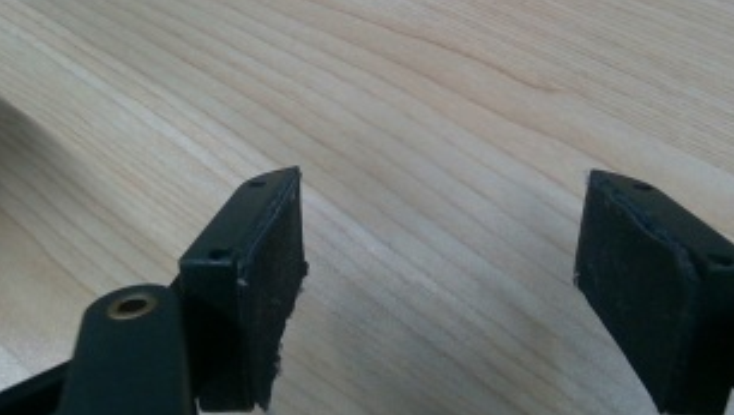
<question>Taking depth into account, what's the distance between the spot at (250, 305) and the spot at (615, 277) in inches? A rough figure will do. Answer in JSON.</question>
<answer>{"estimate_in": 2}</answer>
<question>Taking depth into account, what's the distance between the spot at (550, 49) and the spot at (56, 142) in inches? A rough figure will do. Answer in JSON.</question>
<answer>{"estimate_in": 6}</answer>
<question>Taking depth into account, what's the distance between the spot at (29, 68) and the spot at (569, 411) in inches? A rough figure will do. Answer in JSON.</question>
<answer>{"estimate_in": 7}</answer>
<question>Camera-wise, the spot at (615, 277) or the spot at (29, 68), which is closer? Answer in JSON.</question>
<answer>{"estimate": "spot at (615, 277)"}</answer>
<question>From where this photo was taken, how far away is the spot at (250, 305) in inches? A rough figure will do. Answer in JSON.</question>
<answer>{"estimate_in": 3}</answer>
